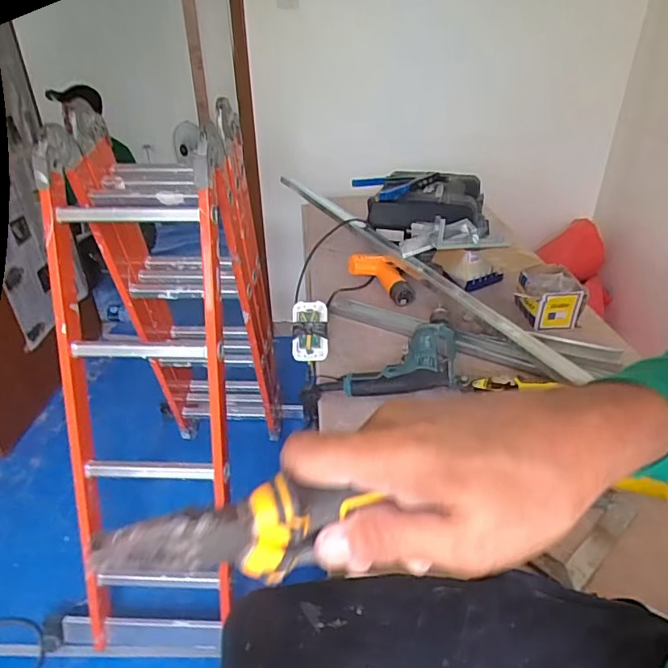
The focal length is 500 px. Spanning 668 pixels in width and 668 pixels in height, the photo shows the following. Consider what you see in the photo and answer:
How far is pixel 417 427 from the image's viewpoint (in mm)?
226

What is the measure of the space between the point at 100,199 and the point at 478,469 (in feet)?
3.46

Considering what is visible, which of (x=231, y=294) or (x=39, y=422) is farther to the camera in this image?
(x=39, y=422)

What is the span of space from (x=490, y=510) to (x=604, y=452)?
6.2 centimetres

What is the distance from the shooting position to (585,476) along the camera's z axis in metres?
0.22

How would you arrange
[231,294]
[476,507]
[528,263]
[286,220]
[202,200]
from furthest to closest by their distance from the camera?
[286,220]
[231,294]
[528,263]
[202,200]
[476,507]

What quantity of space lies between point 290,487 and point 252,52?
1.73 metres

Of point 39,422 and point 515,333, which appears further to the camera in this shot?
point 39,422

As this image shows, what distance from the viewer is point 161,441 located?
188.3 centimetres

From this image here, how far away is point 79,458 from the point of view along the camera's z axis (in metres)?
1.04

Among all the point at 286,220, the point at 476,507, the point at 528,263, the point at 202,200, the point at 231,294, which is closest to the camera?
the point at 476,507

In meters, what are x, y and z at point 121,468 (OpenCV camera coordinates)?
(-0.457, 0.289, 1.081)

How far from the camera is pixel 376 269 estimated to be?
1185 mm

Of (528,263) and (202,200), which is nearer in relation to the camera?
(202,200)

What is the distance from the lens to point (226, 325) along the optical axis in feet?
4.62

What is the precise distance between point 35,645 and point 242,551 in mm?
1284

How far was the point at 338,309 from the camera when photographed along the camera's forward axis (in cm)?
108.9

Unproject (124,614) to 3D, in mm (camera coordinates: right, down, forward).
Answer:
(-481, 644, 1154)

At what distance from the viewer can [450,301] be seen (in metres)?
1.04

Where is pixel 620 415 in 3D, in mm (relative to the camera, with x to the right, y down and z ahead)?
(133, 38, 234)

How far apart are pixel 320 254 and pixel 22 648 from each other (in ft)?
3.82

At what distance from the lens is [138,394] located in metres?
1.87

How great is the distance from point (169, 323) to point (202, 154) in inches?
27.02
